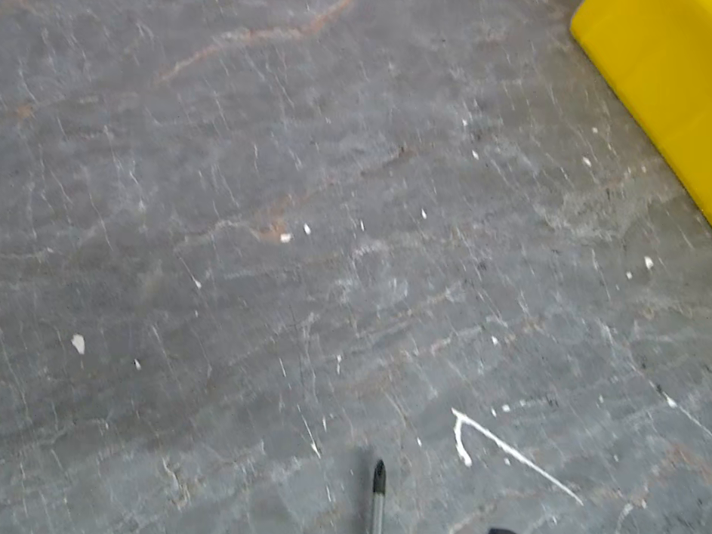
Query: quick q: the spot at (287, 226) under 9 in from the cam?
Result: no
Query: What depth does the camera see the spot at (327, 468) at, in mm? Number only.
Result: 254
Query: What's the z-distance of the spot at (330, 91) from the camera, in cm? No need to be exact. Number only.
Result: 35
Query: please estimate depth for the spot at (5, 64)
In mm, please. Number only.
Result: 300
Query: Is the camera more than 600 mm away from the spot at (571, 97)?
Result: no
